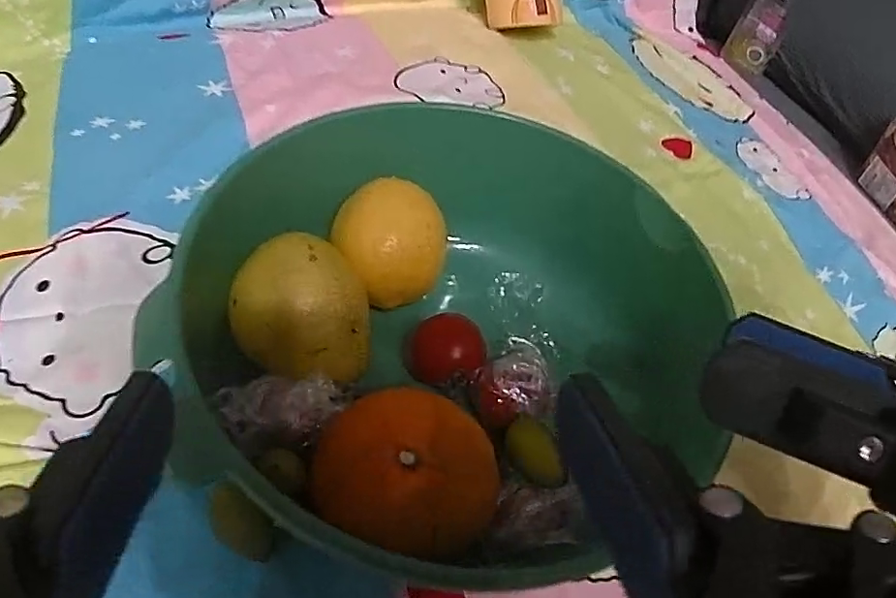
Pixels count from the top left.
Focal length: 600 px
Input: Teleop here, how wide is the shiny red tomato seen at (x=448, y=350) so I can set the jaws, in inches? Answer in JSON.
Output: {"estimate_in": 1.3}
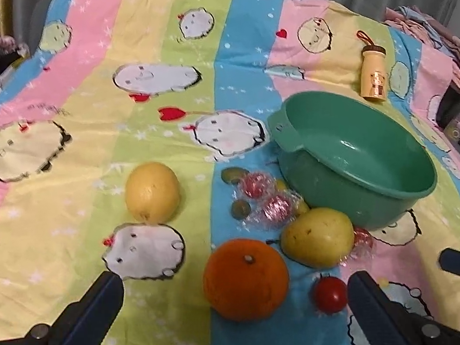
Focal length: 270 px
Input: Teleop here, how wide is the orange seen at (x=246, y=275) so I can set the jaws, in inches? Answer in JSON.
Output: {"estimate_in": 2.4}
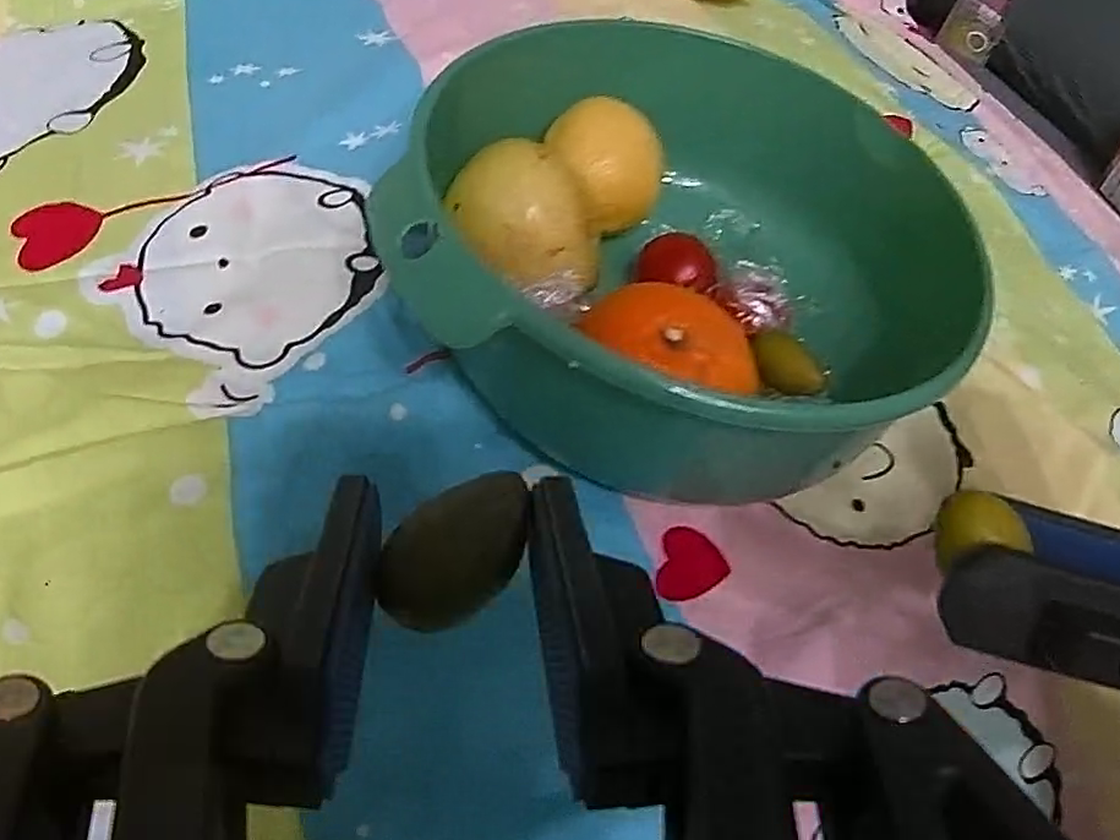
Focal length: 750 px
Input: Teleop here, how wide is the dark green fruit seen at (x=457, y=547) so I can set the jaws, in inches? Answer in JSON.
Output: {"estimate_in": 0.7}
